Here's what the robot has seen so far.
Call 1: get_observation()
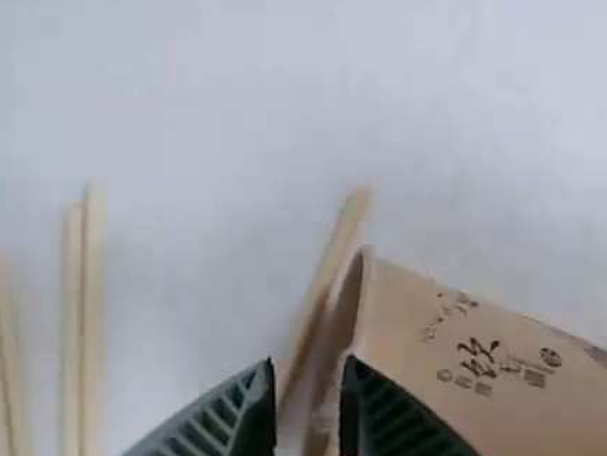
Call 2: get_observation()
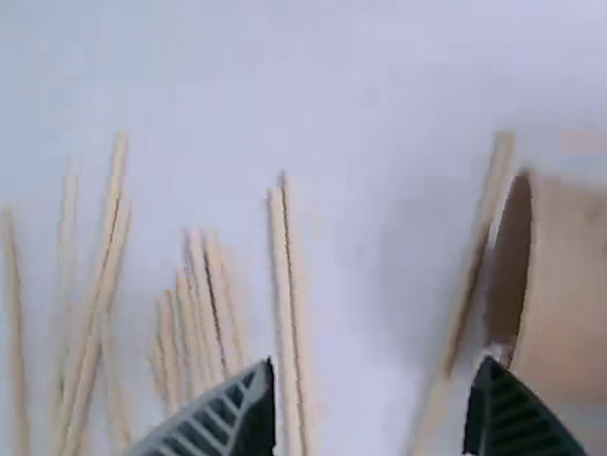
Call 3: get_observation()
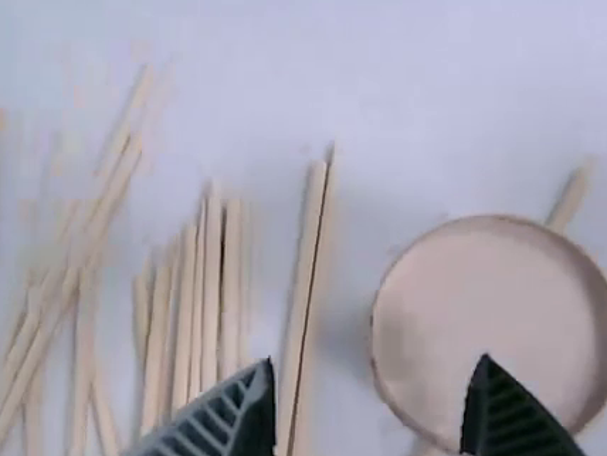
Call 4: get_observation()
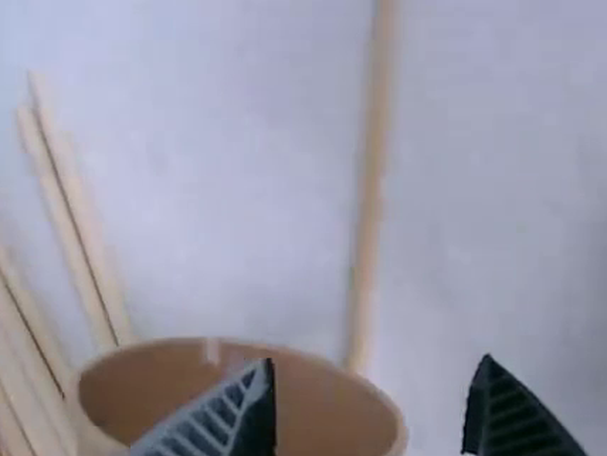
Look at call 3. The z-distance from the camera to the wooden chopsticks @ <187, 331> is 24.7 centimetres.
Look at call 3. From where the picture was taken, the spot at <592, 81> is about 23.8 centimetres away.
